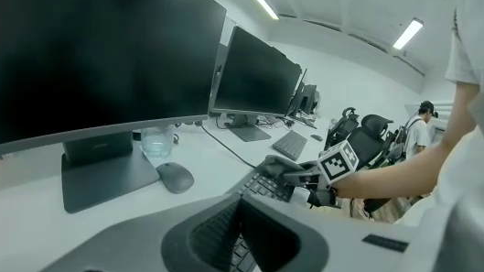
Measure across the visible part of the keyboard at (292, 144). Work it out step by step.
Real size ≈ 13.6 cm
Edges: (280, 138), (302, 150)
Size in the image = √((302 - 280)² + (150 - 138)²) = 25 px
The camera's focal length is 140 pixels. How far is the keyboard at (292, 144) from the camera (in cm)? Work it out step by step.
Distance from the camera = focal length · real size / size in the image = 140 · 13.6 / 25 = 76.2 cm
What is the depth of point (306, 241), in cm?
4.8
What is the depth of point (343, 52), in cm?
303.4
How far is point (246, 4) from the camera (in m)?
3.043
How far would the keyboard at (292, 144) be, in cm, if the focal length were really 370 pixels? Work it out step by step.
Distance from the camera = focal length · real size / size in the image = 370 · 13.6 / 25 = 201.3 cm
